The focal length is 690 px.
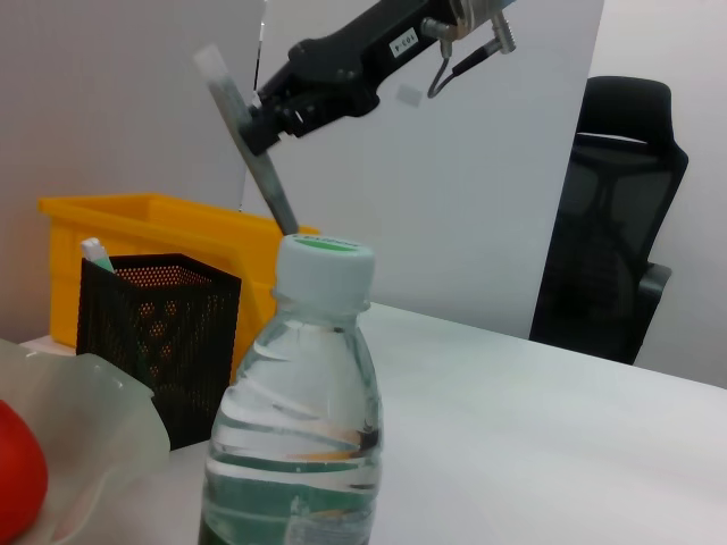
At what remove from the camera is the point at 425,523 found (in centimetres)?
39.7

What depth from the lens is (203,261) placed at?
50.2cm

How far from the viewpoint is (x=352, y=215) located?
883 mm

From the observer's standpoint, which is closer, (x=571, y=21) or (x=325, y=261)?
(x=325, y=261)

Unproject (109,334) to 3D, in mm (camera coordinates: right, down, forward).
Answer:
(-147, 35, 415)

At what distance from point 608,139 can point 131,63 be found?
1803 millimetres

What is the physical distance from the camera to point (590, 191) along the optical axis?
215.9cm

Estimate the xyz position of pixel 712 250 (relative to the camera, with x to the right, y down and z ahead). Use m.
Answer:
(1.115, -0.078, 2.184)

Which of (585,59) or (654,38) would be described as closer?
(585,59)

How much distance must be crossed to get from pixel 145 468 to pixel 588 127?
2113 millimetres

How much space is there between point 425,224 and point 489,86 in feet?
0.587

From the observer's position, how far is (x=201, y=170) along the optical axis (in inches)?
31.83

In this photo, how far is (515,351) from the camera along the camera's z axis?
755 mm

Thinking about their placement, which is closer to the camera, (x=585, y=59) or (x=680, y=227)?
(x=585, y=59)

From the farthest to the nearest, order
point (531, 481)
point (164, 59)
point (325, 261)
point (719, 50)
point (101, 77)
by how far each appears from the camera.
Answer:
point (719, 50), point (164, 59), point (101, 77), point (531, 481), point (325, 261)

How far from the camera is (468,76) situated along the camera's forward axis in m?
0.820

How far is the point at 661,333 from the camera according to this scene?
2.275 metres

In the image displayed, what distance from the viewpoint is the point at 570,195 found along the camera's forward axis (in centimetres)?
217.3

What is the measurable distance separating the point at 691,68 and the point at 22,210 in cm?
207.1

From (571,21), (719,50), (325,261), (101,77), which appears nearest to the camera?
(325,261)

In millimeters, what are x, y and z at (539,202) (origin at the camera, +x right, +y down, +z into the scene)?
(219, -87, 832)

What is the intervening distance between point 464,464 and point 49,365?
27.3cm

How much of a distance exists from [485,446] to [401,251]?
1.323 feet
